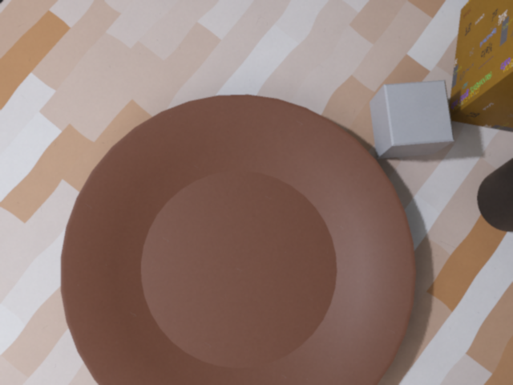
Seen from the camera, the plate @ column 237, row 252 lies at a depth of 469 mm.
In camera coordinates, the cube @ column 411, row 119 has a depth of 451 mm.
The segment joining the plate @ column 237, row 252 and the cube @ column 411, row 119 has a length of 156 mm.
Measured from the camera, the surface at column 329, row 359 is 454 mm away.
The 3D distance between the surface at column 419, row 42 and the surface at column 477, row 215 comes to 142 mm.
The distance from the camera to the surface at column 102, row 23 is 493 mm.
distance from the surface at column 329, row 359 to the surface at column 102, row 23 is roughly 303 mm
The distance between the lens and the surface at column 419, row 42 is 508 mm.
